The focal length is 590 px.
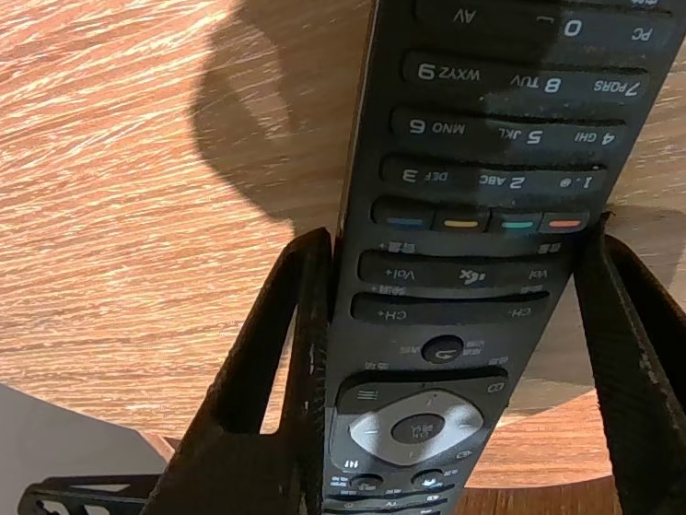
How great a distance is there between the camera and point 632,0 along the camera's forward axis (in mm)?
72

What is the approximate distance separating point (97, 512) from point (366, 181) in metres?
0.551

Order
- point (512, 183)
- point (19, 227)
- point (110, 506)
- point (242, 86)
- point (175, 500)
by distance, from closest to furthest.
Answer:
point (175, 500) < point (512, 183) < point (242, 86) < point (19, 227) < point (110, 506)

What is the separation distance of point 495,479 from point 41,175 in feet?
0.970

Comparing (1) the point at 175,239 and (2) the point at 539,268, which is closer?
(2) the point at 539,268

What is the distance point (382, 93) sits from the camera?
8.1cm

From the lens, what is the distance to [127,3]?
0.114 metres

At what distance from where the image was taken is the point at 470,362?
4.55 inches

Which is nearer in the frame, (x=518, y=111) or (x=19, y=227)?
(x=518, y=111)

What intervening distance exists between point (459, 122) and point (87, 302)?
0.146 m

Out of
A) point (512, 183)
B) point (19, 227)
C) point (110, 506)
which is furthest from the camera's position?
point (110, 506)

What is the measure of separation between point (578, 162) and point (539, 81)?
1.6cm

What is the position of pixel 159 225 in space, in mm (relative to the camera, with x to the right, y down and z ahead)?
(-46, -8, 153)

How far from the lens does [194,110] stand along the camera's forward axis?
12.6cm

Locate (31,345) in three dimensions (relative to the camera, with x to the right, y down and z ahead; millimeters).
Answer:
(-110, 31, 217)

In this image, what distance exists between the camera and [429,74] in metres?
0.079

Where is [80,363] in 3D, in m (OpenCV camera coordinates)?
(-0.093, 0.037, 0.216)

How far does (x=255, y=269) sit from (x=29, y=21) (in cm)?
7.3

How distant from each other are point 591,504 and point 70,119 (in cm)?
32.9

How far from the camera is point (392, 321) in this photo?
0.108m

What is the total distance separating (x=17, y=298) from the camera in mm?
199

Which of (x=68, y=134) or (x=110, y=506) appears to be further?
(x=110, y=506)

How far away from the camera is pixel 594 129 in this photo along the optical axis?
83 millimetres
